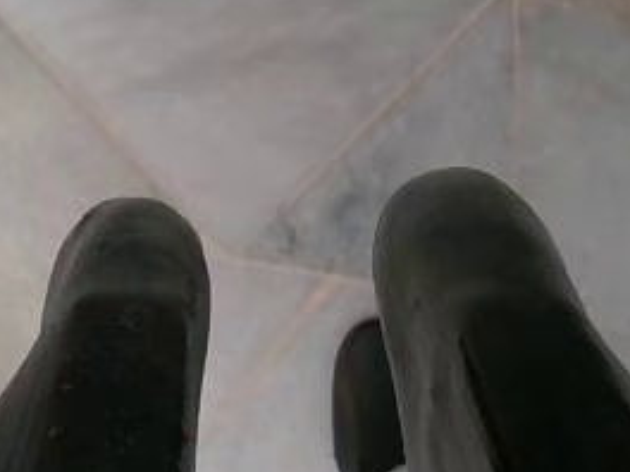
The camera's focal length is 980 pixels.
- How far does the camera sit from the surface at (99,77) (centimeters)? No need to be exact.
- roughly 66 cm
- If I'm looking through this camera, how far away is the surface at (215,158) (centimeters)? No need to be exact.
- roughly 66 cm
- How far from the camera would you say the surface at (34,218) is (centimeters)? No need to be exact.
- roughly 67 cm
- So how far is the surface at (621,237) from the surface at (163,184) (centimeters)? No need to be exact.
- roughly 31 cm
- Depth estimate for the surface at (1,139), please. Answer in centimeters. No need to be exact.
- roughly 67 cm
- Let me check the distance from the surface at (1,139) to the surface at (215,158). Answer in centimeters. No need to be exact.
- roughly 15 cm
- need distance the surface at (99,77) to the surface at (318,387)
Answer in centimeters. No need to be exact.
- roughly 26 cm
